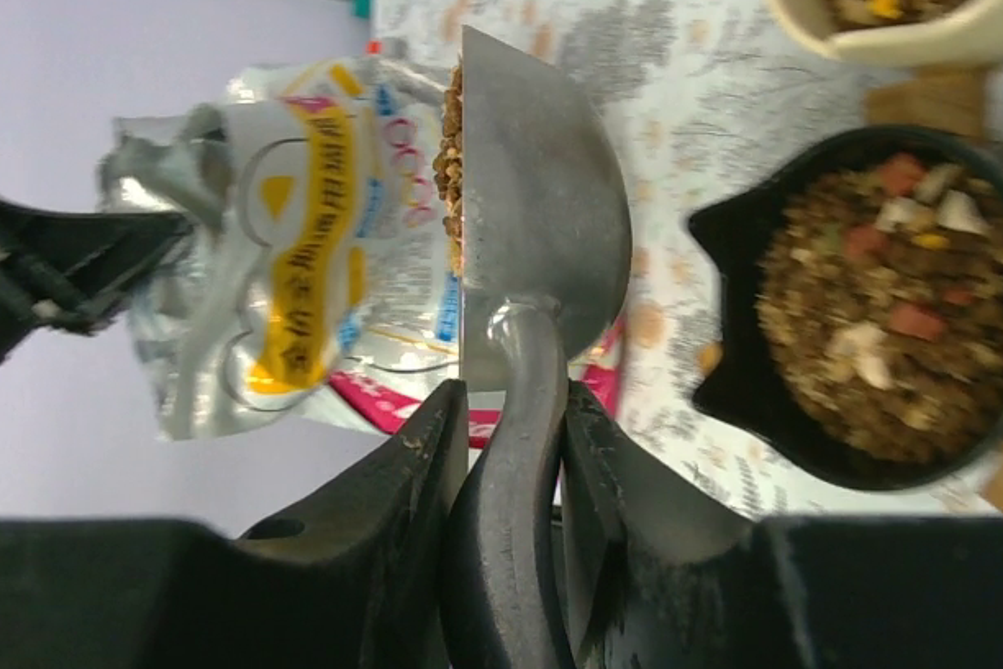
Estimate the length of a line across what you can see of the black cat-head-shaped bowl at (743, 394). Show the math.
True size ≈ 12.2 cm
Edge pixels: (888, 126), (899, 488)
Size in pixels = sqrt((899 - 888)^2 + (488 - 126)^2) = 362 px
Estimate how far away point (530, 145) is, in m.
0.15
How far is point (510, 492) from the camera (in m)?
0.10
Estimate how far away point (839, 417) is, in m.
0.27
